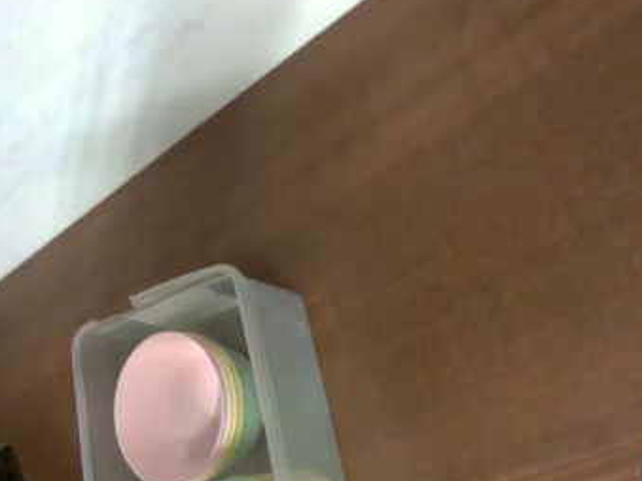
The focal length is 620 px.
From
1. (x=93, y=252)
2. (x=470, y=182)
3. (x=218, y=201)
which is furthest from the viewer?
(x=93, y=252)

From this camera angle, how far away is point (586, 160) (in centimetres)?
41.1

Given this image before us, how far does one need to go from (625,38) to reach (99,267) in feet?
1.757

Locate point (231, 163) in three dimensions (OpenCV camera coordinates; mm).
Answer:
(-84, -72, 584)

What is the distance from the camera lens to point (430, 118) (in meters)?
0.479

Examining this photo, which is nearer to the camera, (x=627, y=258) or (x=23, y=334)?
(x=627, y=258)

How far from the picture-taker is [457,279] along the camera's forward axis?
44.5 cm

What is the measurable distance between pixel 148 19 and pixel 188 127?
14.6cm

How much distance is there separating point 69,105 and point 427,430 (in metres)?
0.402

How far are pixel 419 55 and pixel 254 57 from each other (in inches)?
5.99

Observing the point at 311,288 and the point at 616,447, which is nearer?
the point at 616,447

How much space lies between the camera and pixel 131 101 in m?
0.556

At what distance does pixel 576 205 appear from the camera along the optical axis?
410mm

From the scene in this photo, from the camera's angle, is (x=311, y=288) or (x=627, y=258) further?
(x=311, y=288)

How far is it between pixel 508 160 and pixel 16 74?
386mm

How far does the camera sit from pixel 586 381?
1.272 feet

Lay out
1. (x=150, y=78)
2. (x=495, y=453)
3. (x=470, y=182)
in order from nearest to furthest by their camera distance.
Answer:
(x=495, y=453), (x=470, y=182), (x=150, y=78)

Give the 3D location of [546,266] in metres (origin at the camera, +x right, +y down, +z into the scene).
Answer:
(0.152, 0.017, 0.414)

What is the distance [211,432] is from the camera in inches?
18.48

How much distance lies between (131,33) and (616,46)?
357 millimetres

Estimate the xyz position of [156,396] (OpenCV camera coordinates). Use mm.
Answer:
(-135, 128, 500)

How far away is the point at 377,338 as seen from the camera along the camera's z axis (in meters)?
0.471

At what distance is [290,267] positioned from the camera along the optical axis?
526 mm
